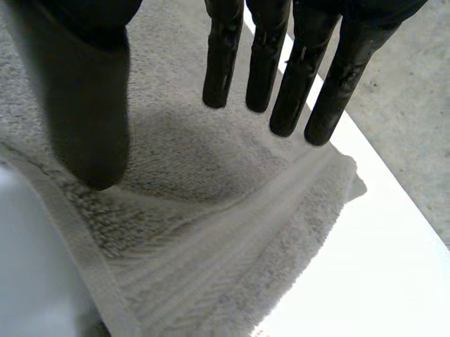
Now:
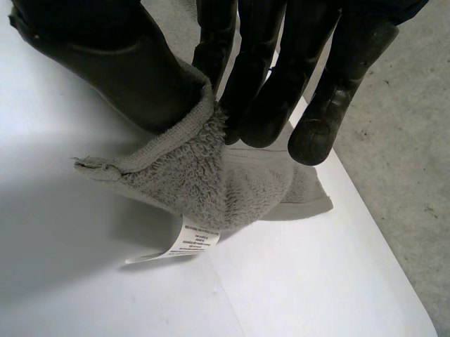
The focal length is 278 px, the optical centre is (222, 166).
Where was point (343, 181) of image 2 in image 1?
[356, 137]
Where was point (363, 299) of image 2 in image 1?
[390, 251]
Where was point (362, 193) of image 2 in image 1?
[377, 147]
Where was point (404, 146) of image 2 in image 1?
[418, 91]
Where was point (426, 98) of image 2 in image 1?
[438, 35]
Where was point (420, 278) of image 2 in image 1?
[446, 226]
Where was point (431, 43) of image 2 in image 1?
out of view
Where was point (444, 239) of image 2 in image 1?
out of view
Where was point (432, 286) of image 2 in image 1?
out of view
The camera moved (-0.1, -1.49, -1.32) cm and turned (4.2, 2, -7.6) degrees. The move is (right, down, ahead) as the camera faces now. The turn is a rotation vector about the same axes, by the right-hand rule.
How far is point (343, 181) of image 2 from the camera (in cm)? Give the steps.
Match in image 1: (356, 137)
Lens distortion: small
Corrected for the turn = (356, 137) rotated by (-4.2, -2, 7.6) degrees = (345, 175)
Disparity in y = 175 - 181 = -6 px, too small to triangulate
Estimated depth ≈ 59.7 cm
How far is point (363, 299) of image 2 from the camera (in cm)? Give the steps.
Match in image 1: (390, 251)
Lens distortion: small
Corrected for the turn = (390, 251) rotated by (-4.2, -2, 7.6) degrees = (367, 293)
Disparity in y = 293 - 299 = -6 px, too small to triangulate
Estimated depth ≈ 37.5 cm
